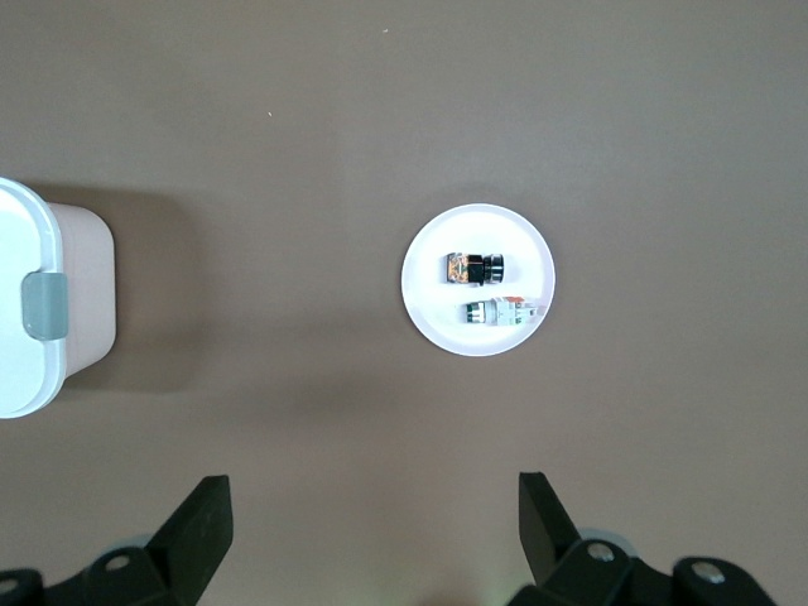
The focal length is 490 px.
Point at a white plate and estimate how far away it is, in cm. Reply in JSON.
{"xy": [472, 227], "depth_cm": 59.5}
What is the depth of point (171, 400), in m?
0.636
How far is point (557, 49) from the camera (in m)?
0.569
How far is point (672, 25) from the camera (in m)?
0.563
